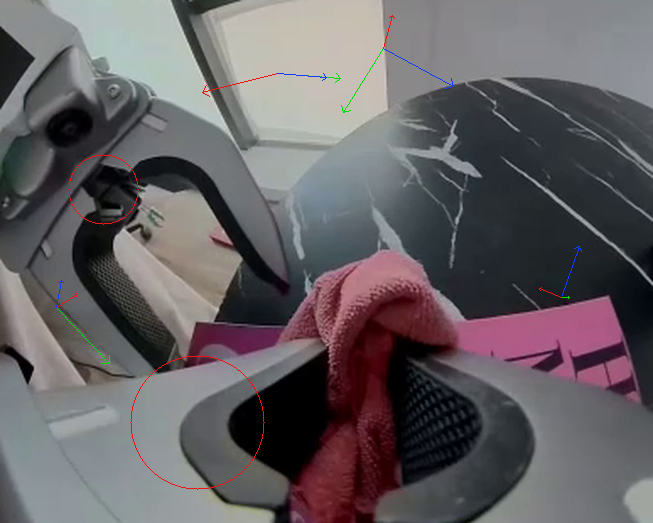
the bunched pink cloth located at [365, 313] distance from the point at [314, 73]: 118.5 cm
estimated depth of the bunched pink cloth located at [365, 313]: 9.5 cm
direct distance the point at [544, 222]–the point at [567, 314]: 9.4 cm
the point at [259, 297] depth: 18.9 cm
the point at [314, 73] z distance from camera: 93.4 cm
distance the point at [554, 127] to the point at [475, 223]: 19.5 cm
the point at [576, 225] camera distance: 14.9 cm
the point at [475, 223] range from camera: 17.5 cm
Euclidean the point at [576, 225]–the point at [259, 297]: 25.7 cm
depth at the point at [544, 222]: 15.9 cm
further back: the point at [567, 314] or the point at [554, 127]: The point at [554, 127]
